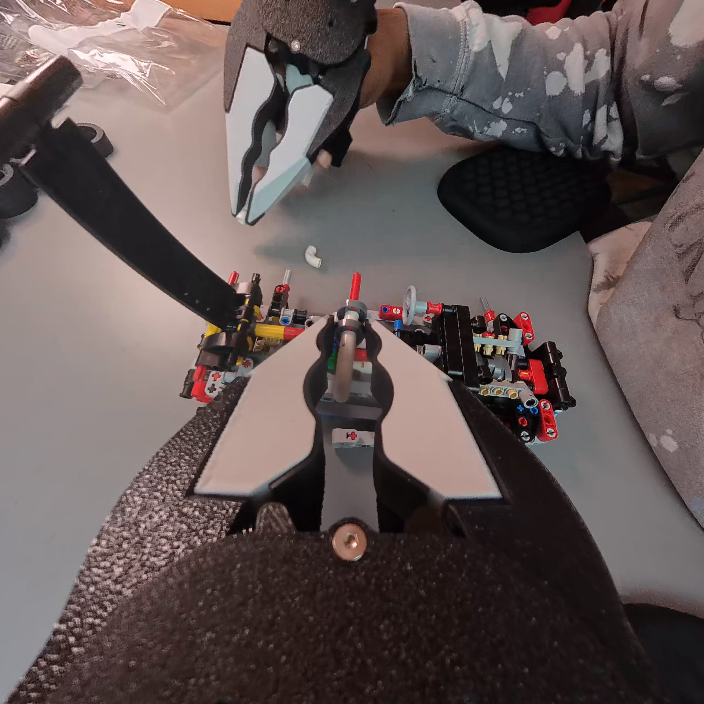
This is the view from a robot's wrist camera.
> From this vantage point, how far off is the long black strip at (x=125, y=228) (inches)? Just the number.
4.0
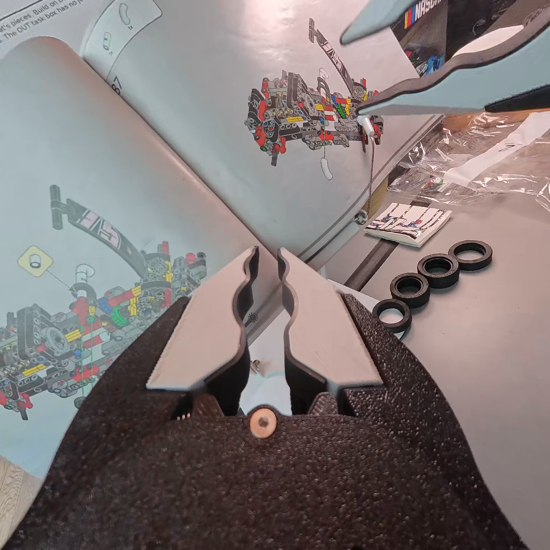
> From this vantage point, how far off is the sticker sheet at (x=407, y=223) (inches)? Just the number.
14.8
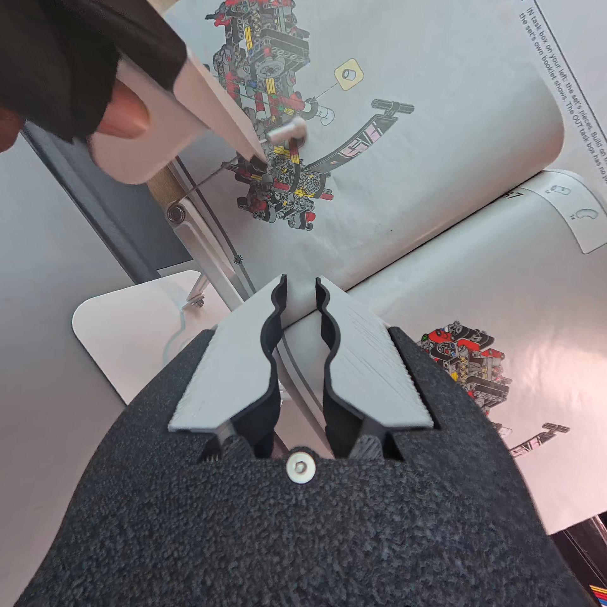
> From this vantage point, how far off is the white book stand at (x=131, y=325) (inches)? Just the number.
10.3
